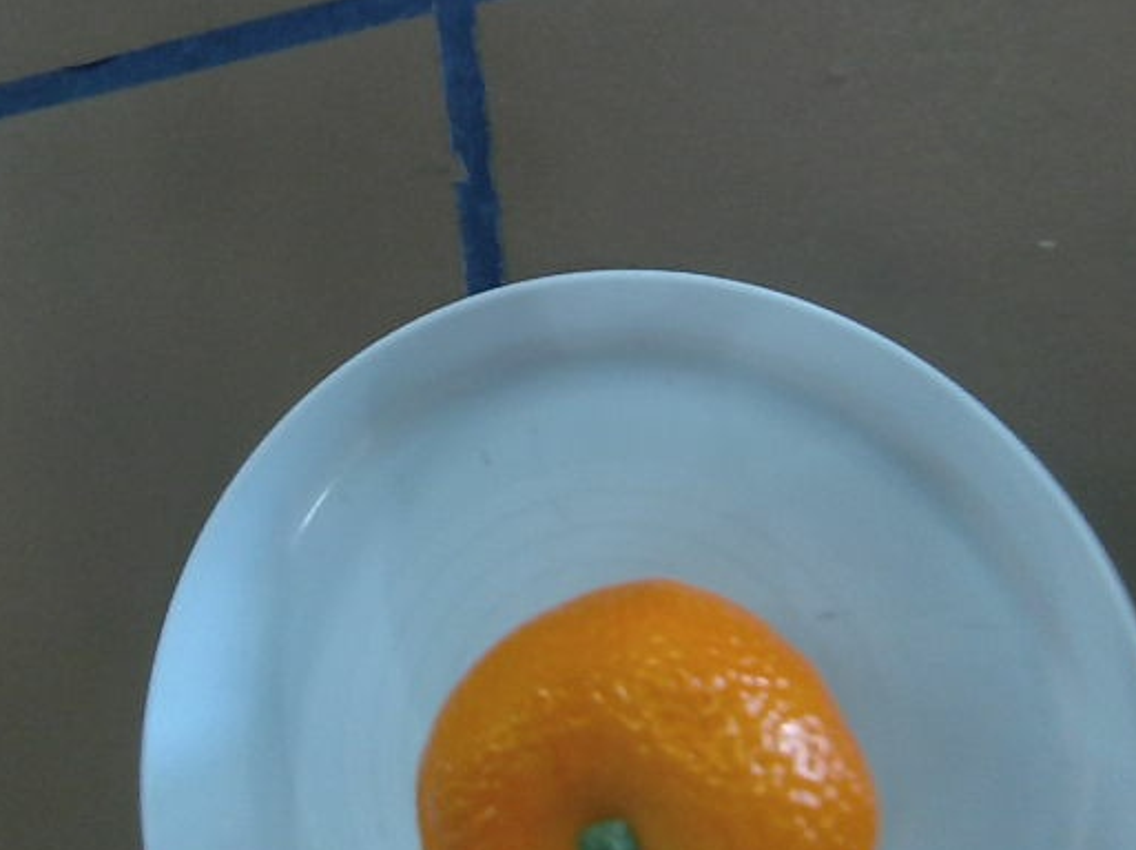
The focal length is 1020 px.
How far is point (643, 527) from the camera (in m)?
0.209
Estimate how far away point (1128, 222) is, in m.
0.201
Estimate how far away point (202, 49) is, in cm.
25.6
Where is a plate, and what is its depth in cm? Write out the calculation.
Position in the image: (561, 437)
Edge pixels: (182, 576), (1114, 576)
Span in the image = 1114 - 182 = 932 px
Actual span ≈ 17.7 cm
Distance from the camera = focal length × actual span / span in the image = 1020 × 17.7 / 932 = 19.4 cm
